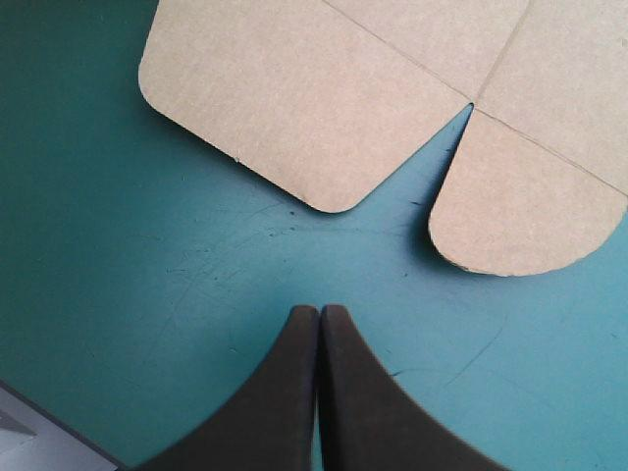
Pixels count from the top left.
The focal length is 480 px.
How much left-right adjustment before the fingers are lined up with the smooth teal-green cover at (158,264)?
3.2in left
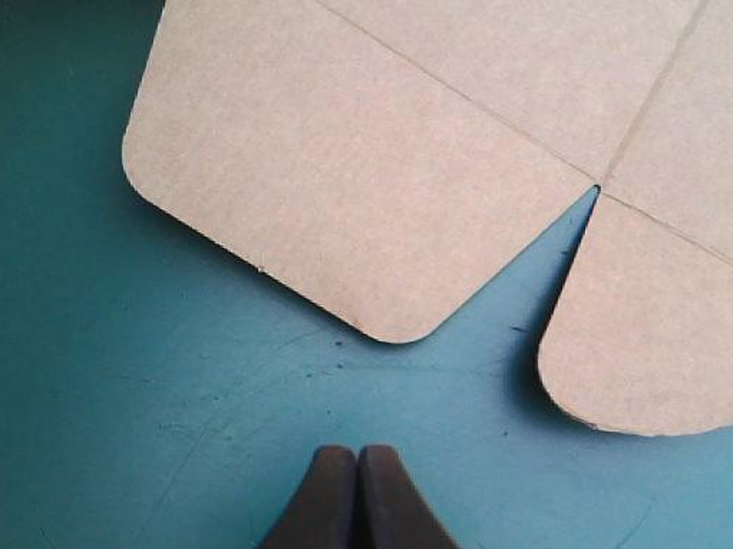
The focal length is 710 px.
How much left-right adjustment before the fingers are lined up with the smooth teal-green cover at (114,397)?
3.3in left
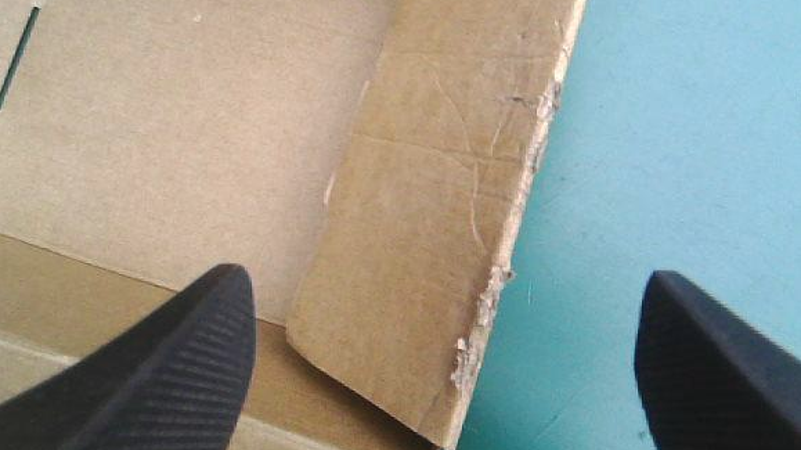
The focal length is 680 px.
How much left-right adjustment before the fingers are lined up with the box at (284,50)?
3.2in left
